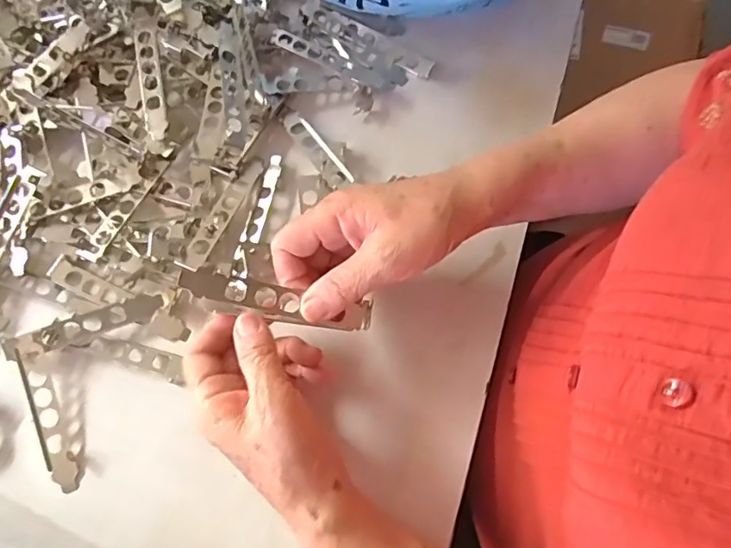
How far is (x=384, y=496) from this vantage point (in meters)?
0.365

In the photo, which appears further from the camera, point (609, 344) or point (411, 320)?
point (411, 320)

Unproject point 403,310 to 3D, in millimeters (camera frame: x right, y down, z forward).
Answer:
(30, 29, 410)

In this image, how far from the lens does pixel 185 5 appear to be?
46.9 centimetres

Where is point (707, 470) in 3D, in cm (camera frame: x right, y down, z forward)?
(12.6, 7.3, 19.8)

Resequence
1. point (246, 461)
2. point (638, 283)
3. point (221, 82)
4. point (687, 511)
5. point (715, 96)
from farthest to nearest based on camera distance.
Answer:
point (221, 82) → point (715, 96) → point (246, 461) → point (638, 283) → point (687, 511)

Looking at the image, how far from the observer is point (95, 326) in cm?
39.6

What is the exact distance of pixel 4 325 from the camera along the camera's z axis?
39.8 centimetres

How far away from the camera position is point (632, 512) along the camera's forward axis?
20.5 centimetres

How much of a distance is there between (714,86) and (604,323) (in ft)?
0.658

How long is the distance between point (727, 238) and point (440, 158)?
0.278 m

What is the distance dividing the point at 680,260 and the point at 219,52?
1.292 ft

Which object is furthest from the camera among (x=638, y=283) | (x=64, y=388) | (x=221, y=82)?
(x=221, y=82)

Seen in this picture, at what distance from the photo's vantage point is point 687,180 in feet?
0.801

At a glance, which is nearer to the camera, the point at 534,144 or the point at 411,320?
the point at 534,144

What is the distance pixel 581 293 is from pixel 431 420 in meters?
0.140

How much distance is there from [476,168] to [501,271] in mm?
121

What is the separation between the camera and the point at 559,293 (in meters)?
0.373

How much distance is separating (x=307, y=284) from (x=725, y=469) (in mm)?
230

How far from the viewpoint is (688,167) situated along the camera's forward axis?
0.818 feet

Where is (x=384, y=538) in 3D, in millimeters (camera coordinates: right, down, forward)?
(11, 162, 321)

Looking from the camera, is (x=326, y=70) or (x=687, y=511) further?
(x=326, y=70)

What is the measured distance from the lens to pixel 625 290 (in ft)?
0.847
